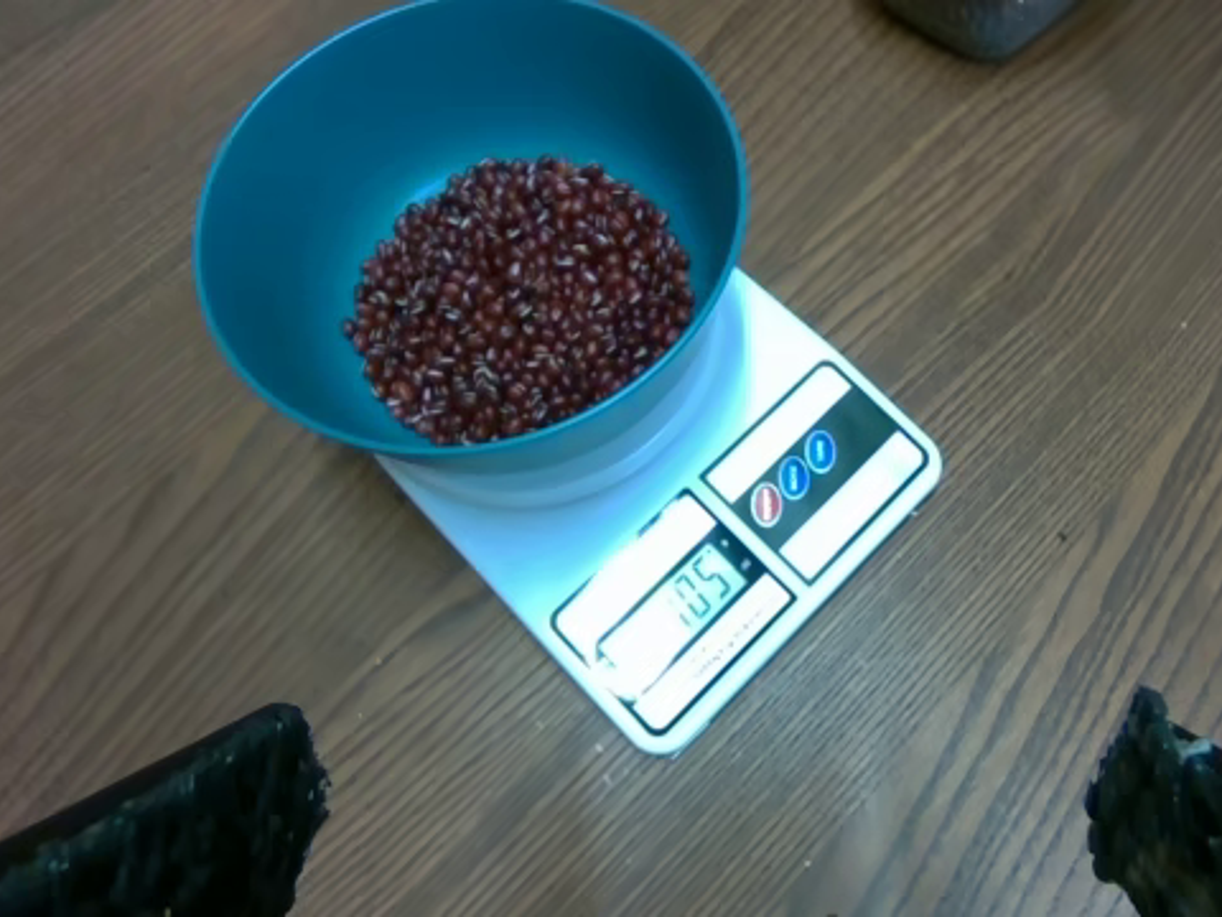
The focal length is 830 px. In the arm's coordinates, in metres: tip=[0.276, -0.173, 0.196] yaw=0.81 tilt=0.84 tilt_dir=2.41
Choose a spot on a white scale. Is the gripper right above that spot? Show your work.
White scale: pixel (660, 551)
Where the gripper would land: (740, 781)
Gap right in the image ≈ -0.028 m
Gap up in the image ≈ 0.076 m
Image right, in the arm's axes = (cos(yaw), sin(yaw)) = (cos(0.81), sin(0.81)) = (0.689, 0.724)
Image up, in the arm's axes = (-sin(yaw), cos(yaw)) = (-0.724, 0.689)
Move = gap right × image right + gap up × image up = -0.028 × (0.689, 0.724) + 0.076 × (-0.724, 0.689) = (-0.074, 0.032) m
Goal = tip + move = (0.276, -0.173) + (-0.074, 0.032) = (0.202, -0.141) m
Distance to move = √((-0.074)² + 0.032²) = 0.081 m
Lined up (within 0.02 m)? 0.081 ≥ 0.02, so no
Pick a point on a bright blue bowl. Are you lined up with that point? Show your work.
Bright blue bowl: pixel (462, 80)
Where the gripper would land: (740, 781)
Gap right in the image ≈ -0.098 m
Gap up in the image ≈ 0.234 m
Image right, in the arm's axes = (cos(yaw), sin(yaw)) = (cos(0.81), sin(0.81)) = (0.689, 0.724)
Image up, in the arm's axes = (-sin(yaw), cos(yaw)) = (-0.724, 0.689)
Move = gap right × image right + gap up × image up = -0.098 × (0.689, 0.724) + 0.234 × (-0.724, 0.689) = (-0.237, 0.090) m
Goal = tip + move = (0.276, -0.173) + (-0.237, 0.090) = (0.039, -0.083) m
Distance to move = √((-0.237)² + 0.090²) = 0.254 m
Lined up (within 0.02 m)? 0.254 ≥ 0.02, so no
